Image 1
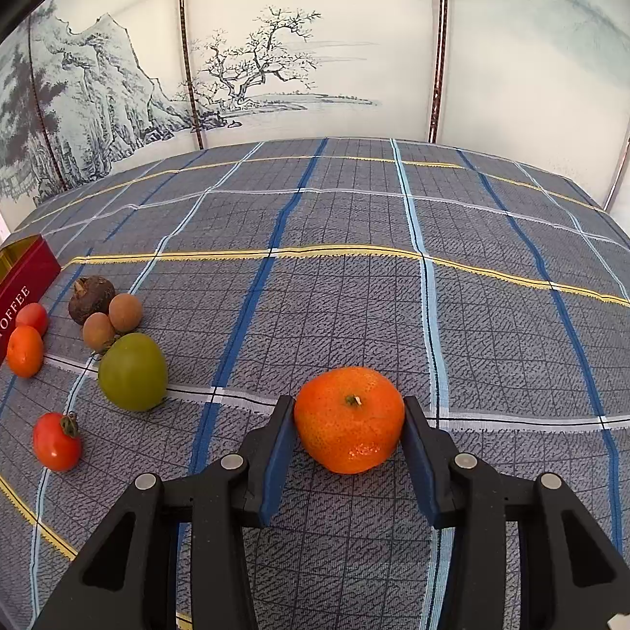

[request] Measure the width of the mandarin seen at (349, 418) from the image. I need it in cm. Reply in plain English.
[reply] It measures about 3.8 centimeters.
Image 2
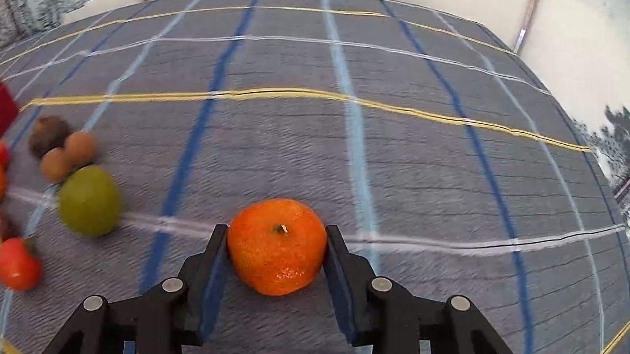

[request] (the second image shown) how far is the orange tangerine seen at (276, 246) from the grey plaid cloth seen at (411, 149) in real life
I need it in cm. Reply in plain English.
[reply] It's about 12.1 centimeters.
